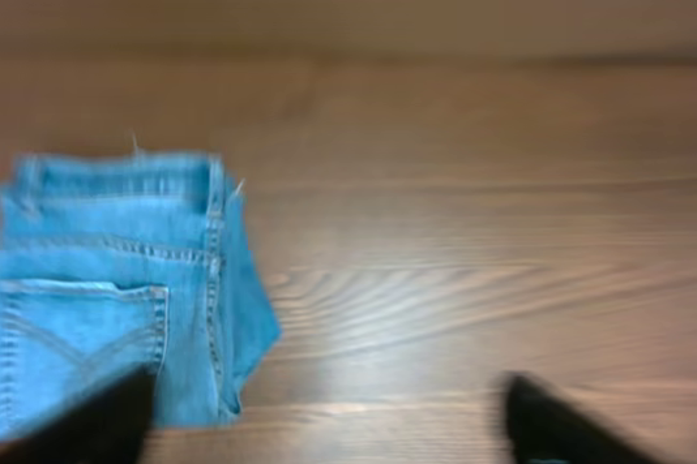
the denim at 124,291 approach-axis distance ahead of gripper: 22.5 centimeters
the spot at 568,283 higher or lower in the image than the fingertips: Higher
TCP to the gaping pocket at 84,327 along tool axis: 21.1 centimeters
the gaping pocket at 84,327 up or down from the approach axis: Down
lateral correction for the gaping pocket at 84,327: Left
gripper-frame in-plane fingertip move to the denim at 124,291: 17.3 centimeters left, 12.5 centimeters down
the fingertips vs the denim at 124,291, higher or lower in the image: Lower
